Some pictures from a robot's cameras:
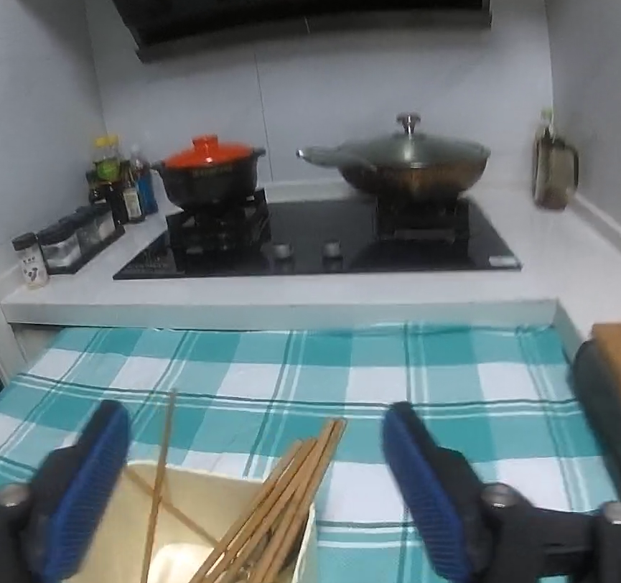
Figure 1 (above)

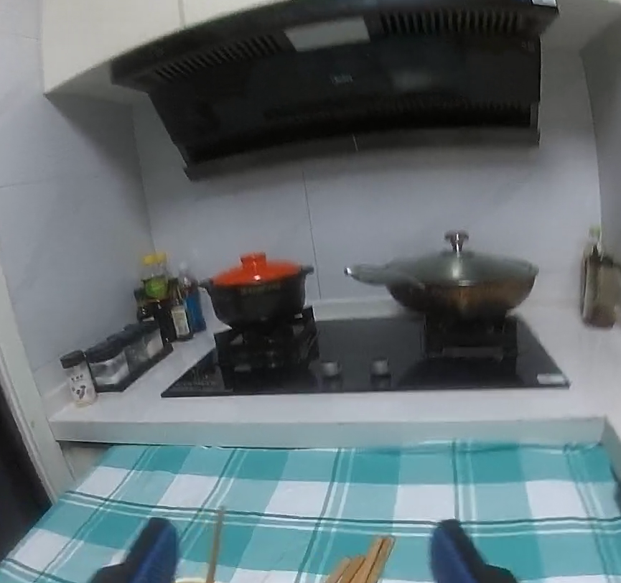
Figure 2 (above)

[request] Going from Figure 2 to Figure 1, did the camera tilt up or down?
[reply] down
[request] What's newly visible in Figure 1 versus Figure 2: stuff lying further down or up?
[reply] down
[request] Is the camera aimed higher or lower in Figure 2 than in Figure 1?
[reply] higher
